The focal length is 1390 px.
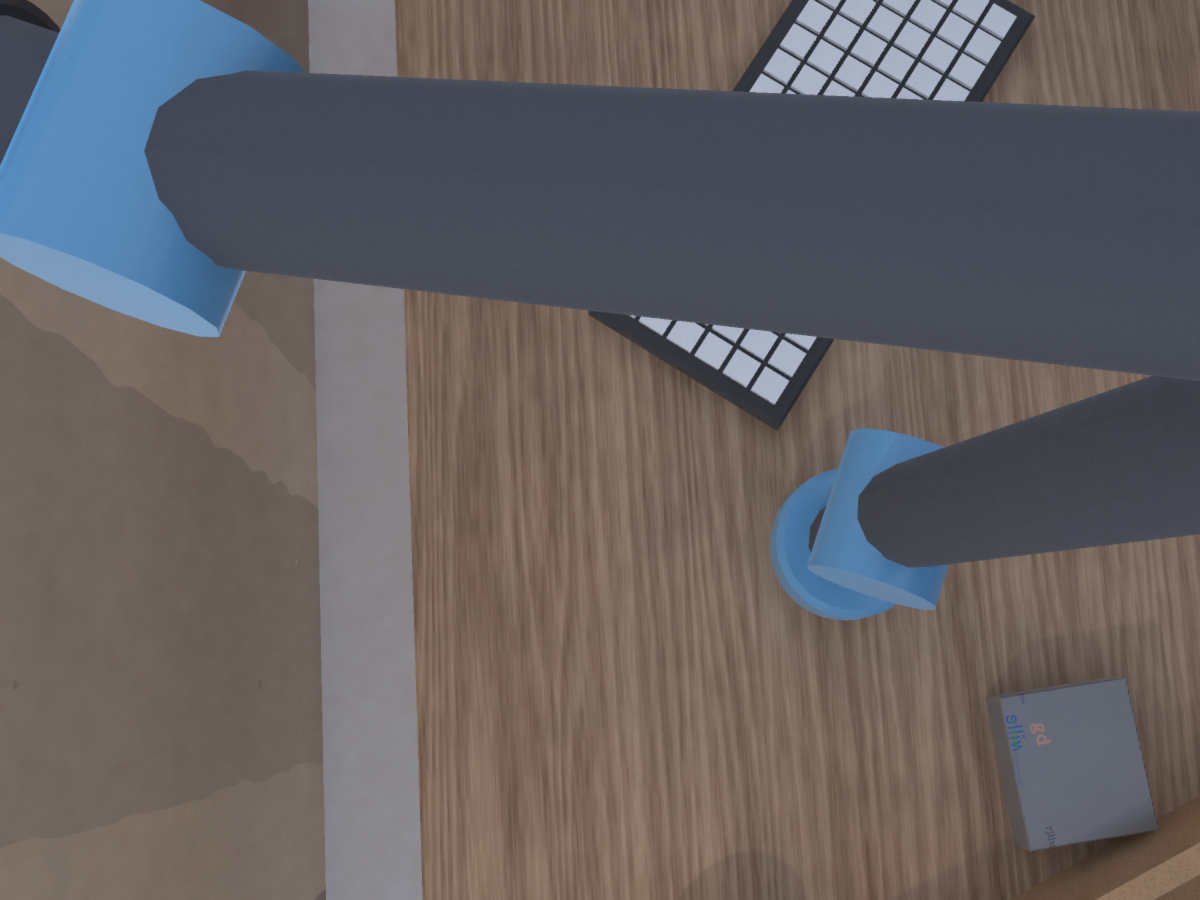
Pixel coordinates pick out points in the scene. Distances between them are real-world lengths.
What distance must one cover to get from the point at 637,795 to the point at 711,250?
0.553 m

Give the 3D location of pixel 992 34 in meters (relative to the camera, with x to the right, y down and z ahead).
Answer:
(0.237, -0.251, 0.837)

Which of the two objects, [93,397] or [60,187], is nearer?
[60,187]

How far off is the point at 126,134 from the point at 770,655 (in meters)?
0.542

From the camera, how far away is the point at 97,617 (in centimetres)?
88.1

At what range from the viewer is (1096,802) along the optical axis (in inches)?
29.45

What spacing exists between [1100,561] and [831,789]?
204 millimetres

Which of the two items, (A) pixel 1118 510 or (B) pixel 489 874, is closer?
(A) pixel 1118 510

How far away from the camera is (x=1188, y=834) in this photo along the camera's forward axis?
2.365ft

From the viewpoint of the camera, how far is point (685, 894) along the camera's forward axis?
2.512 feet

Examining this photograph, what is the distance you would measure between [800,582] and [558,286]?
0.491 meters

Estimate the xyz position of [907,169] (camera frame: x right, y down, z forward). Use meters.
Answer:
(0.057, -0.052, 0.255)

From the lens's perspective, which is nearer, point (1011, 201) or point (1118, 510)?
point (1011, 201)

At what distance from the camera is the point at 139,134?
32.6 centimetres

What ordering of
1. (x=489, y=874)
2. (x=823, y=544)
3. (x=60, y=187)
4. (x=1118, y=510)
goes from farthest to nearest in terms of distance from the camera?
(x=489, y=874), (x=823, y=544), (x=1118, y=510), (x=60, y=187)

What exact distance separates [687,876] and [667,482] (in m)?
0.220

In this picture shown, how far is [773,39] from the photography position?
2.741 ft

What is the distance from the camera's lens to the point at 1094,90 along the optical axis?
0.847m

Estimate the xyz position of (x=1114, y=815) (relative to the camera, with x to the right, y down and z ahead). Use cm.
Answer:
(27.7, 19.7, 74.7)

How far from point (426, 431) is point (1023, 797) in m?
0.389

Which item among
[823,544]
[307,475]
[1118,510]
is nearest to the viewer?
[1118,510]

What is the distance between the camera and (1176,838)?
724mm

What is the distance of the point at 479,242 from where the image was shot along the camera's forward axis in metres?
0.295
